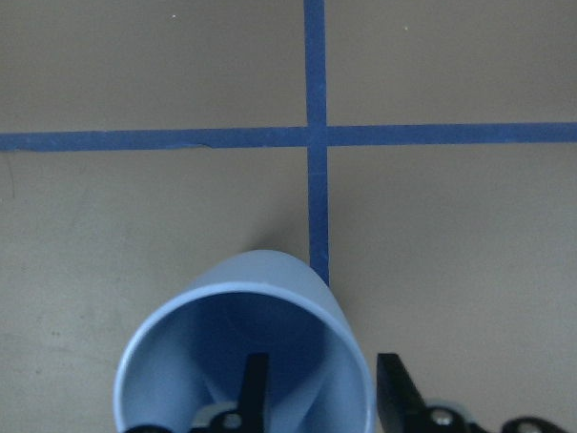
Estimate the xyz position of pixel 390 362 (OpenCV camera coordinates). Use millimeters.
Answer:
(34, 49, 147)

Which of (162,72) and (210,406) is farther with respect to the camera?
(162,72)

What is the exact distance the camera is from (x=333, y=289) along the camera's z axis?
233mm

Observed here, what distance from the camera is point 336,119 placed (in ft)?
0.730

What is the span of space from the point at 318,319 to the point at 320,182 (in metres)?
0.071

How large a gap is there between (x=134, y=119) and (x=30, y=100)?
0.054 meters

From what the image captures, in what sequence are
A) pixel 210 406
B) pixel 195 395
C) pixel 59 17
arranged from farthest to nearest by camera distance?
pixel 59 17 → pixel 195 395 → pixel 210 406

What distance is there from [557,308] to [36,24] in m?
0.303

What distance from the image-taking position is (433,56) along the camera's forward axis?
217 millimetres

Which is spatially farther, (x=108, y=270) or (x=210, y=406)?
(x=108, y=270)

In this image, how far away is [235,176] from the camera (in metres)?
0.228

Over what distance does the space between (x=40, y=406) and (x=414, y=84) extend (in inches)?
10.50

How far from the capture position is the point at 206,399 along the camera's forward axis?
18.0 cm

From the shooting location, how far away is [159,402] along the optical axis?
15.3cm

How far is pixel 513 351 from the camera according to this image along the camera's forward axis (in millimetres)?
235

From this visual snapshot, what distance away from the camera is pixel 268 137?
225 mm

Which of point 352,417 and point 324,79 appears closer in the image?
point 352,417

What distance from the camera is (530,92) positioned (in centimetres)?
21.8

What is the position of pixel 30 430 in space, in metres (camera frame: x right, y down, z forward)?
(-0.147, 0.122, 0.250)

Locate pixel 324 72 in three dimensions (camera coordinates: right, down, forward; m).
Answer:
(0.018, -0.071, 0.220)

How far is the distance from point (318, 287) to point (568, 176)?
14.6 cm

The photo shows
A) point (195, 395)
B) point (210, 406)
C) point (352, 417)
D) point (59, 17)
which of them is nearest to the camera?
point (210, 406)

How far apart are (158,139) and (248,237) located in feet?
0.221
